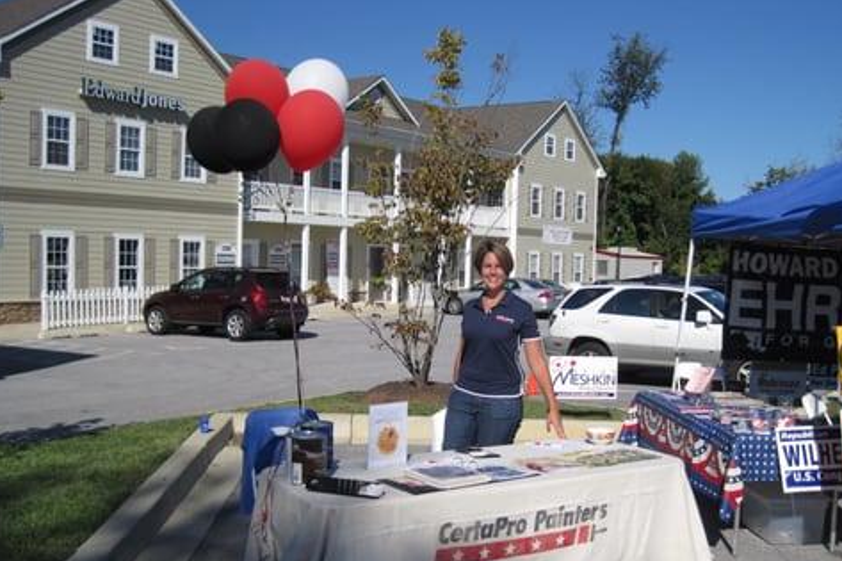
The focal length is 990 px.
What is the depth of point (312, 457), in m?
4.559
